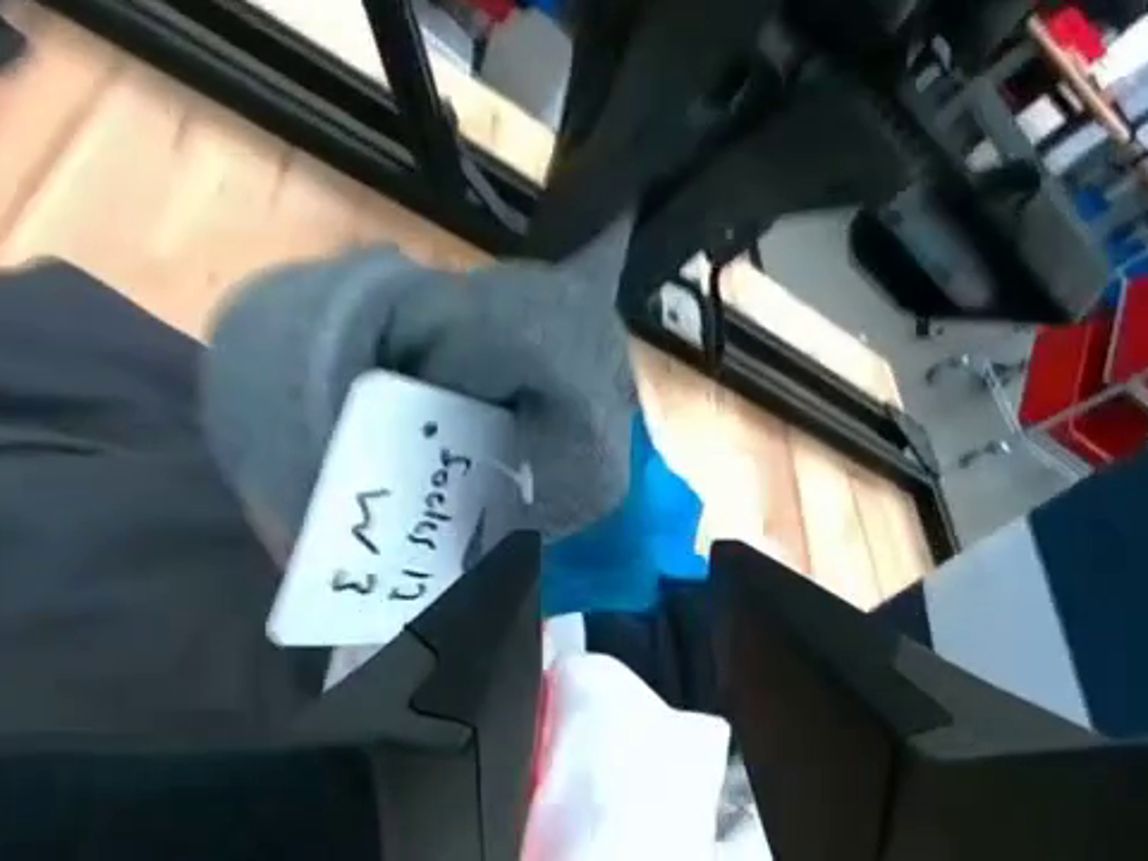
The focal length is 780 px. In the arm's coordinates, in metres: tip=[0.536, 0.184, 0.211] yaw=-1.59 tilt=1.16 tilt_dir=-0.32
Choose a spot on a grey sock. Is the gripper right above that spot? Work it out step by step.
Grey sock: at (486, 331)
Where the gripper would land: (216, 849)
Error right in the image ≈ -0.017 m (measured parallel to the ground, though from here the point appears right of the landing spot)
Error up in the image ≈ 0.056 m
Image right, in the arm's axes = (cos(yaw), sin(yaw)) = (cos(-1.59), sin(-1.59)) = (-0.019, -1.000)
Image up, in the arm's axes = (-sin(yaw), cos(yaw)) = (1.000, -0.019)
Move = error right × image right + error up × image up = -0.017 × (-0.019, -1.000) + 0.056 × (1.000, -0.019) = (0.056, 0.016) m
New position = tip + move = (0.536, 0.184) + (0.056, 0.016) = (0.592, 0.200) m
Length of the move = √(0.056² + 0.016²) = 0.058 m
Lined up (within 0.02 m)? 0.058 ≥ 0.02, so no
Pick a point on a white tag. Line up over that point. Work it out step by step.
White tag: at (405, 513)
Where the gripper would land: (216, 849)
Error right in the image ≈ -0.018 m (measured parallel to the ground, though from here the point appears right of the landing spot)
Error up in the image ≈ 0.028 m
Image right, in the arm's axes = (cos(yaw), sin(yaw)) = (cos(-1.59), sin(-1.59)) = (-0.019, -1.000)
Image up, in the arm's axes = (-sin(yaw), cos(yaw)) = (1.000, -0.019)
Move = error right × image right + error up × image up = -0.018 × (-0.019, -1.000) + 0.028 × (1.000, -0.019) = (0.028, 0.017) m
New position = tip + move = (0.536, 0.184) + (0.028, 0.017) = (0.564, 0.201) m
Length of the move = √(0.028² + 0.017²) = 0.033 m
Lined up before moving (within 0.02 m)? 0.033 ≥ 0.02, so no
